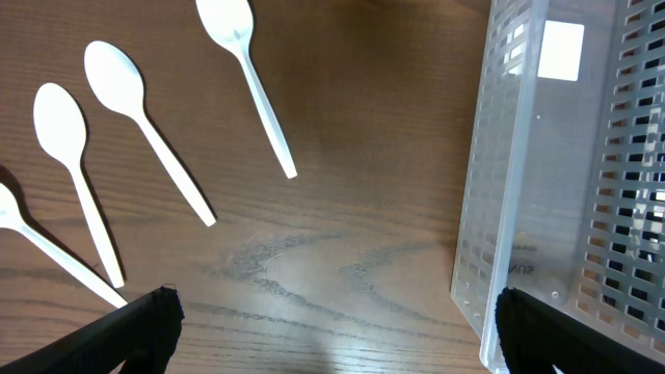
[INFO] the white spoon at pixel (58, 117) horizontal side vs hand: left
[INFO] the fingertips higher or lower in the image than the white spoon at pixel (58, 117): lower
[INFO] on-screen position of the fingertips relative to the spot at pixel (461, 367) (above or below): above
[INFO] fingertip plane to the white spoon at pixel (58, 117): 7.4 inches
